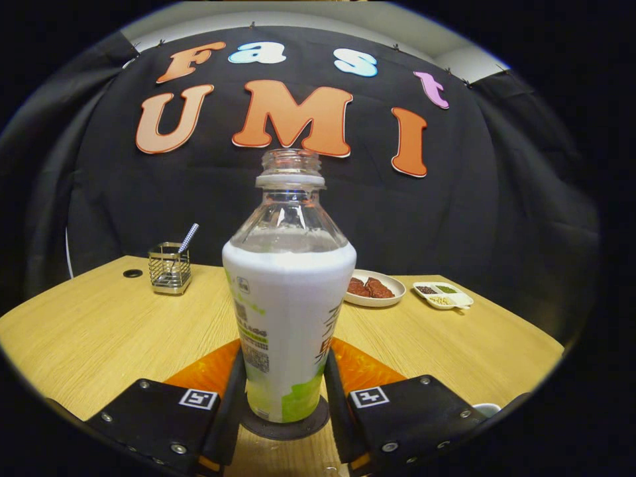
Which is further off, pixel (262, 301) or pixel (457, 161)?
Pixel (457, 161)
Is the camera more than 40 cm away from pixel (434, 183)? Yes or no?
Yes
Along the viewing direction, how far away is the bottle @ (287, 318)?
8 cm
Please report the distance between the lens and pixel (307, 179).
9 cm
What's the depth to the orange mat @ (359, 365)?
10 cm
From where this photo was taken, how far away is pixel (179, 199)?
56 cm
